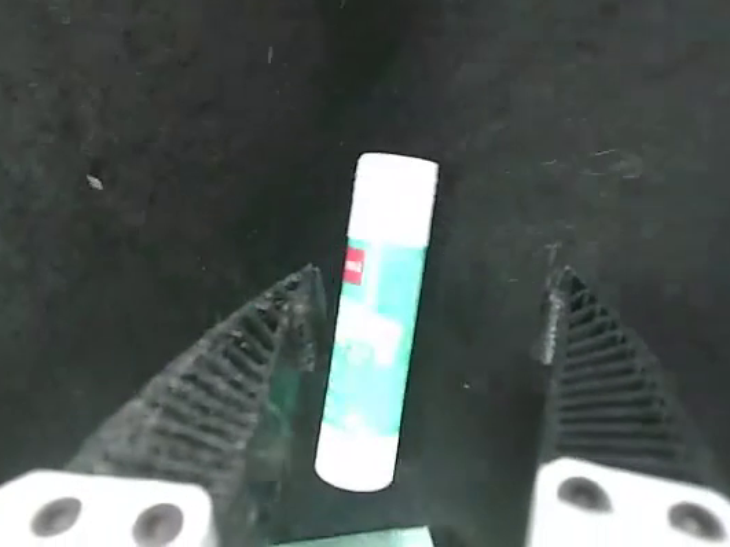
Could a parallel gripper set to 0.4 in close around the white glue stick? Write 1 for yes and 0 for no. 0
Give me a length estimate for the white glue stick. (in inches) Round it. about 3 in
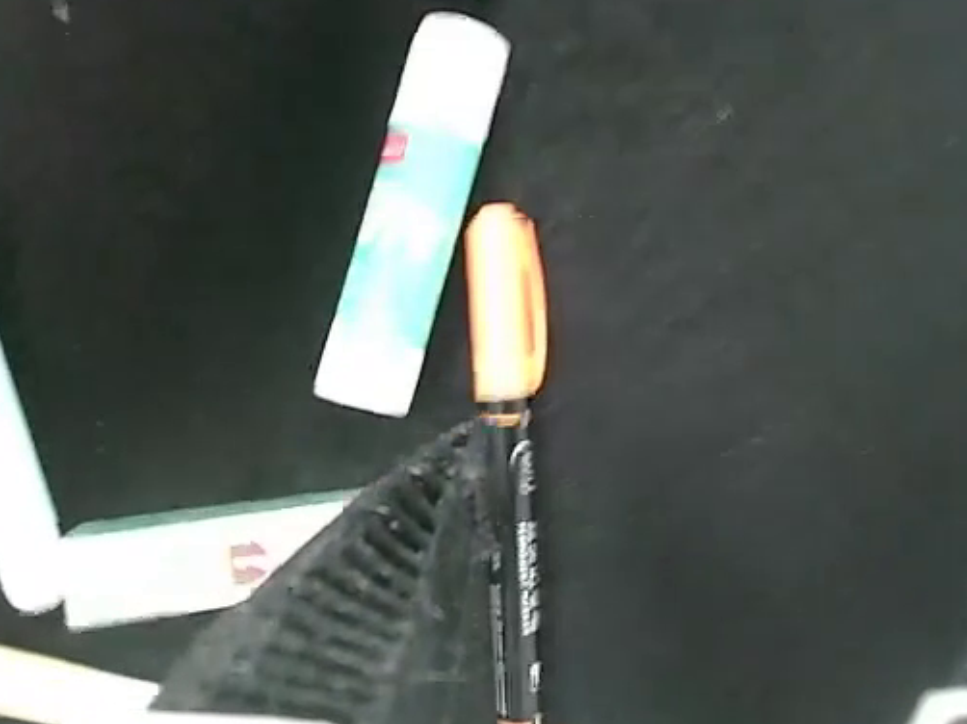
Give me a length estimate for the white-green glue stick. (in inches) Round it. about 3 in
